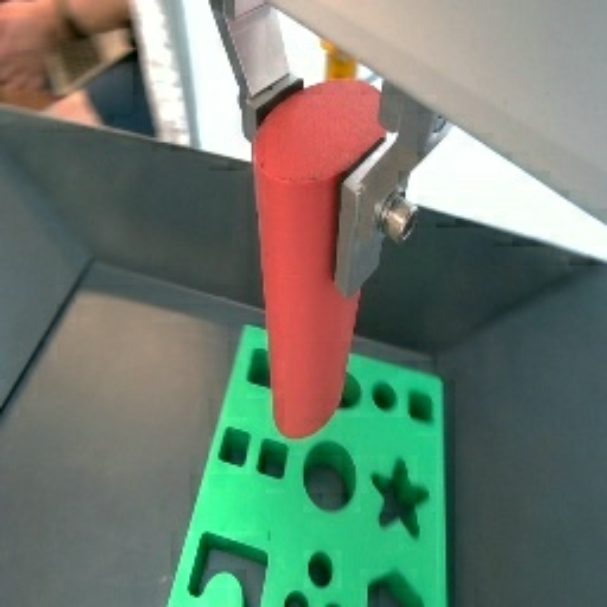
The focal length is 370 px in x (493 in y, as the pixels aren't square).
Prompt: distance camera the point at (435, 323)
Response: 467 millimeters

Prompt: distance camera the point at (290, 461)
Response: 363 millimeters

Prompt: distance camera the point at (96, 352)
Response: 463 millimeters

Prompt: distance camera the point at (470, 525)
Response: 362 millimeters

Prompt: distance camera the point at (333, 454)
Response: 390 millimeters

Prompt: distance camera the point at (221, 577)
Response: 313 millimeters

